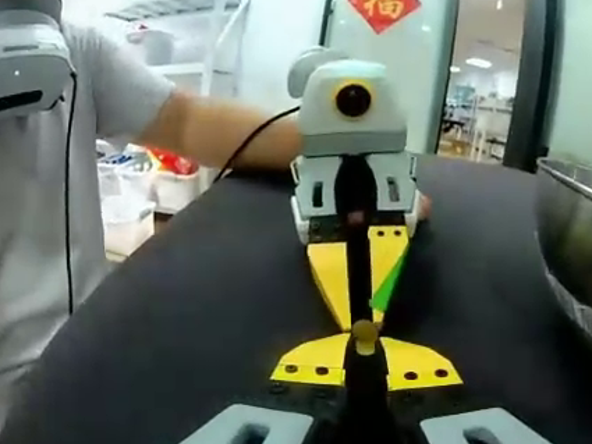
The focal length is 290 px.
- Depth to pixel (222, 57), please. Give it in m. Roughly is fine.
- 1.79 m
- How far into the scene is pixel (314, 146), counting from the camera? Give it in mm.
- 211 mm
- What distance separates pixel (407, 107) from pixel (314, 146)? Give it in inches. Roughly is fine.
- 64 in
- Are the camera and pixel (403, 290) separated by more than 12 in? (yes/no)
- no
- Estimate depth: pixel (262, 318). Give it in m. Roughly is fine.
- 0.14 m
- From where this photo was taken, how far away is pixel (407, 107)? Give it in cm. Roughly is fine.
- 157 cm
